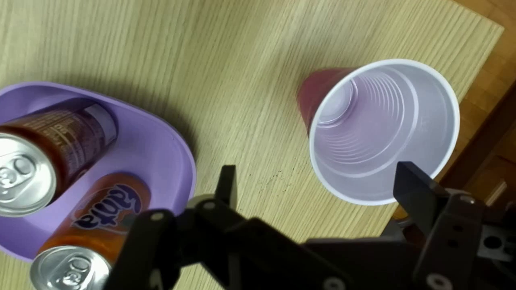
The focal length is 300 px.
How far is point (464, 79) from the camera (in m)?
0.296
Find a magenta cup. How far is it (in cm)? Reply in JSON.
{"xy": [379, 133], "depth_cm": 23.6}
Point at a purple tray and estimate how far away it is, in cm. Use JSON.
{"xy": [155, 151], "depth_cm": 29.0}
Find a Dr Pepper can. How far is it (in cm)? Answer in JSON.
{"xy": [60, 149], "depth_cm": 18.5}
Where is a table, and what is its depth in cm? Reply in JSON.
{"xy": [250, 121], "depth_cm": 29.1}
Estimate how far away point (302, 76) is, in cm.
28.0
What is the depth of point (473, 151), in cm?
111.5
